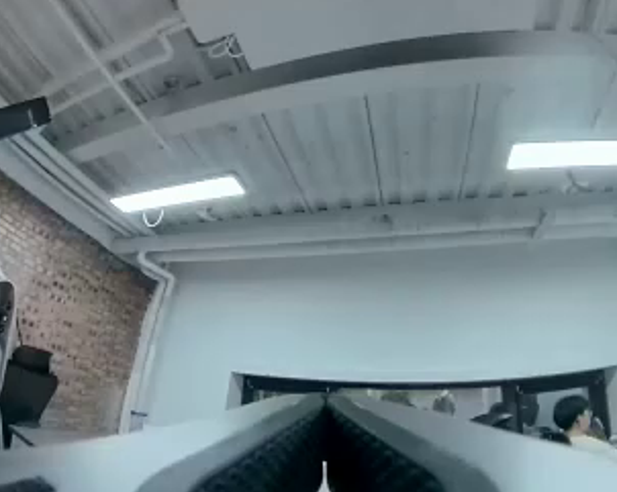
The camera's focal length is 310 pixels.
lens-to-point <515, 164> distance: 1.41 m
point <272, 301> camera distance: 2.98 m
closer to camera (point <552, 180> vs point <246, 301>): point <552, 180>
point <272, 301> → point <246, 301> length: 0.29 m
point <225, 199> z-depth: 2.95 m
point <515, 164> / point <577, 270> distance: 1.66 m
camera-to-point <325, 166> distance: 2.42 m
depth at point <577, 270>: 2.19 m
